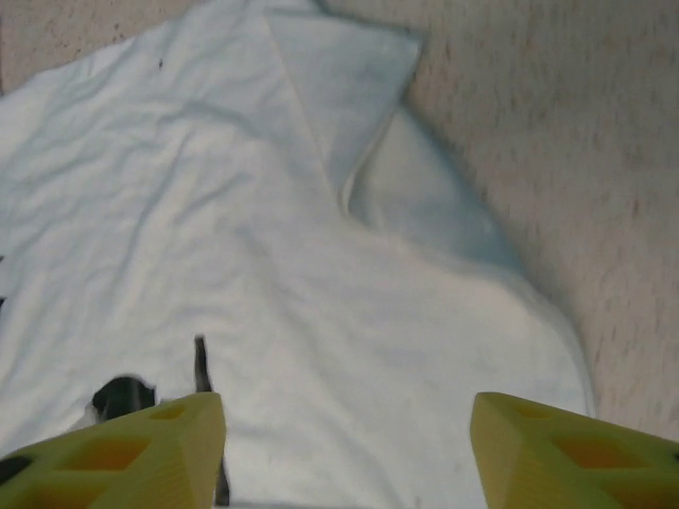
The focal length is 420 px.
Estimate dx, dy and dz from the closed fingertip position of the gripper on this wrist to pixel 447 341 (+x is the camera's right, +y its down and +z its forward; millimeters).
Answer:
(51, 6, 111)

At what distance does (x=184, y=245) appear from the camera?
0.258 metres

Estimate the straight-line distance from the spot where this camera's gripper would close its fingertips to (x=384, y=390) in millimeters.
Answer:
127

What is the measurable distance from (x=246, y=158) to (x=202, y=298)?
8.9cm

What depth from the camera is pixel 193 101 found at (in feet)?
0.854

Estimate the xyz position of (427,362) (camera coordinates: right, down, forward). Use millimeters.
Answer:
(43, 52, 207)

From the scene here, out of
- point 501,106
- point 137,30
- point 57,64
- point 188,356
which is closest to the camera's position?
point 501,106

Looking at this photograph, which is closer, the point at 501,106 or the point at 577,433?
the point at 577,433

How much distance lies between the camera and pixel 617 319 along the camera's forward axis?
18.0 centimetres

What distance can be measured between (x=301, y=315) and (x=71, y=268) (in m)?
0.180

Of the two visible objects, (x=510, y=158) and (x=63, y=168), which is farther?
(x=63, y=168)

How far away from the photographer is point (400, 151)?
0.215m

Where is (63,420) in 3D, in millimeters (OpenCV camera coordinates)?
(-195, 113, 288)

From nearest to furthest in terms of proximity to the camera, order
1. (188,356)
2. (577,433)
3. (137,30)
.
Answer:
(577,433)
(188,356)
(137,30)

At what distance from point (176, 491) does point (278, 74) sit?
0.226 metres

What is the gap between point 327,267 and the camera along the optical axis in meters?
0.226

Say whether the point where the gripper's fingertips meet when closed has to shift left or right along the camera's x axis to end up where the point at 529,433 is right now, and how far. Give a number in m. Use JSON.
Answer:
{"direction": "right", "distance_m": 0.031}

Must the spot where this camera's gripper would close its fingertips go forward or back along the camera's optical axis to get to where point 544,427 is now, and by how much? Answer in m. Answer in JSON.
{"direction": "back", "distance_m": 0.021}

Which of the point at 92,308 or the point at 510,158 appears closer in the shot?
the point at 510,158

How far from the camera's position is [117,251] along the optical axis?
0.276 meters

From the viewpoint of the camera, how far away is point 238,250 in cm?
24.5

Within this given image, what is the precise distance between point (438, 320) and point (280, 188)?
0.373 ft

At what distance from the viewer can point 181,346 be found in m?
0.256

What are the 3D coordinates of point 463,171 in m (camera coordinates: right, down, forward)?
(0.060, -0.043, 0.205)

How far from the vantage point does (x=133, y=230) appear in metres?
0.272

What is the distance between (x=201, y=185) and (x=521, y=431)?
0.232m

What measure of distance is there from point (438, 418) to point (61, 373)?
0.852ft
